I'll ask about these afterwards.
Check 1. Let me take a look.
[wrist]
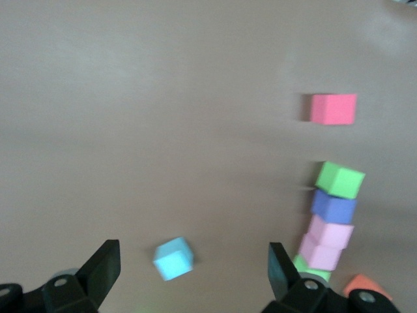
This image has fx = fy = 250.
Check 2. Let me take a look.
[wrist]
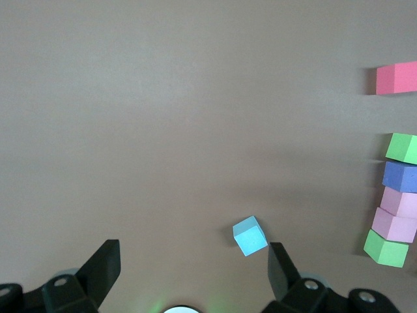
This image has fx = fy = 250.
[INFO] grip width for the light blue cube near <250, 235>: 0.067 metres
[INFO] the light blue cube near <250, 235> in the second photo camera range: 0.590 metres
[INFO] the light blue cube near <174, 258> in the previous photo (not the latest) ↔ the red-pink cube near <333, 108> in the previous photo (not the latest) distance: 0.462 metres
